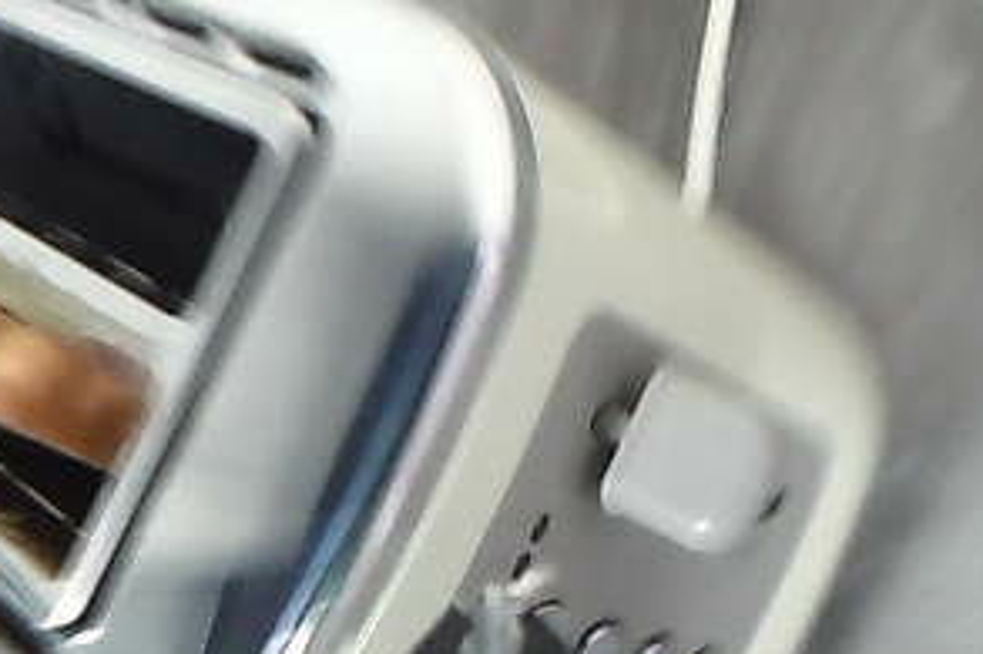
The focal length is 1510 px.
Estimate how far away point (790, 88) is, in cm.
42.2
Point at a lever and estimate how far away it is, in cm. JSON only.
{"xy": [696, 461], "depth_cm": 25.0}
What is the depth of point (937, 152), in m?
0.390
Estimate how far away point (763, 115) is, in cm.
42.4
